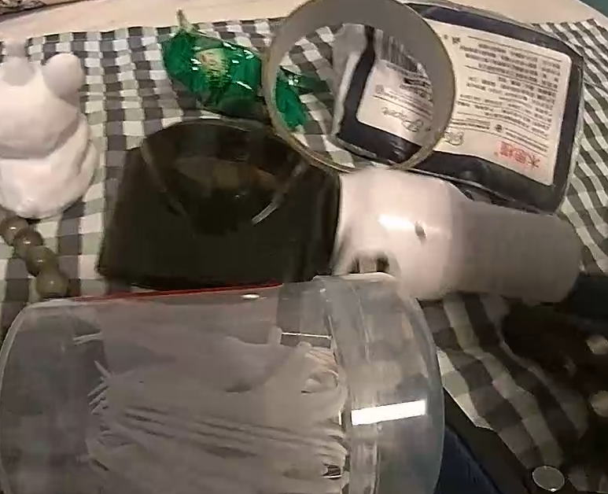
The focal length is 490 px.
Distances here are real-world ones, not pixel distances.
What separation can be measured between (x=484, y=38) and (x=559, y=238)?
111 mm

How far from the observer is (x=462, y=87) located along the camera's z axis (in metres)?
0.220

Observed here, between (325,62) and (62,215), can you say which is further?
(325,62)

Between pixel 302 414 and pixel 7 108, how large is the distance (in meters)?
0.141

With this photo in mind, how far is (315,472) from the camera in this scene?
0.273 ft

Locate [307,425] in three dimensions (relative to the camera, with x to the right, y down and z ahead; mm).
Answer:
(2, 32, 84)

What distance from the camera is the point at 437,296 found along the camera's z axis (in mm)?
159

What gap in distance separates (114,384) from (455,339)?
0.123 meters

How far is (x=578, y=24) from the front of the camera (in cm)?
36.6

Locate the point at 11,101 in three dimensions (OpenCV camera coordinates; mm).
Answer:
(-100, -52, 141)

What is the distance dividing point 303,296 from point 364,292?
0.043ft

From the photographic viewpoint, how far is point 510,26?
20.5cm

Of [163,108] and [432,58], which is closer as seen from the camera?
[432,58]

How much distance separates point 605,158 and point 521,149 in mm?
103

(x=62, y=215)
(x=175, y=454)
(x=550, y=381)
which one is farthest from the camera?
(x=62, y=215)

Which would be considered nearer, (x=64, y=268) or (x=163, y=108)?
(x=64, y=268)

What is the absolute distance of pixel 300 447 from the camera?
8.3 cm

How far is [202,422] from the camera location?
0.082 m

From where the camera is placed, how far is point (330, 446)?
0.084 m

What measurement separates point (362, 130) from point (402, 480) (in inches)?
6.45

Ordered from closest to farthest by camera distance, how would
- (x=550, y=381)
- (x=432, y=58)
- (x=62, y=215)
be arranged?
(x=550, y=381) < (x=62, y=215) < (x=432, y=58)

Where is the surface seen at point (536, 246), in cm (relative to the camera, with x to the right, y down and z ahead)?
(8.0, 0.0, 15.1)

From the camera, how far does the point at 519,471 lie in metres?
0.076
